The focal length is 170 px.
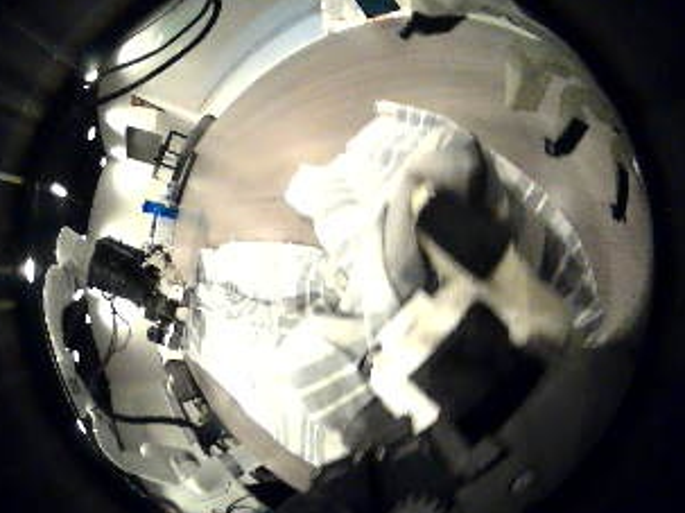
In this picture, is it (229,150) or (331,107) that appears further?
(229,150)

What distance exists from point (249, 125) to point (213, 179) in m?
0.19

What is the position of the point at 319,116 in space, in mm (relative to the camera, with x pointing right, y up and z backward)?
(-32, 202, -200)

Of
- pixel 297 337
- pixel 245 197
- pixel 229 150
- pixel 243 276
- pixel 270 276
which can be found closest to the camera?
pixel 297 337

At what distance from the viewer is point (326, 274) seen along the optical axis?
0.460 feet

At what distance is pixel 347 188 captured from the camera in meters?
0.15

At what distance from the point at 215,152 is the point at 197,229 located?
294mm

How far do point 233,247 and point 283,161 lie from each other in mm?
150

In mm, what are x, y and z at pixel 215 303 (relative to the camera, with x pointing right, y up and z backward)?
(-207, -78, -232)

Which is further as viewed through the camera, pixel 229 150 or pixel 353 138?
pixel 229 150

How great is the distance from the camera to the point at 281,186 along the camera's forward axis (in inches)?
8.43

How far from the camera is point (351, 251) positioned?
11.7 cm

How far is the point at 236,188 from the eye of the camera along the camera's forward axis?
289mm

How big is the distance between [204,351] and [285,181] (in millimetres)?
385

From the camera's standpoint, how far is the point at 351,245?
0.12 meters

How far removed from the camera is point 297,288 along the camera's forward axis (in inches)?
6.24

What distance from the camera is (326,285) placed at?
5.49 inches

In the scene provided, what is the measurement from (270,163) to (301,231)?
0.491 ft

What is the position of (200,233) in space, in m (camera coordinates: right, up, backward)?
(-0.391, 0.063, -0.378)

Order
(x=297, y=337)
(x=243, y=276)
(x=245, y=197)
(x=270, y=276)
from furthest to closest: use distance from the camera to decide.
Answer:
1. (x=245, y=197)
2. (x=243, y=276)
3. (x=270, y=276)
4. (x=297, y=337)

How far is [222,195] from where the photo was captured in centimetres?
32.5

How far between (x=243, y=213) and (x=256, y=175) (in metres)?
0.07

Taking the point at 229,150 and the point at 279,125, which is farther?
the point at 229,150
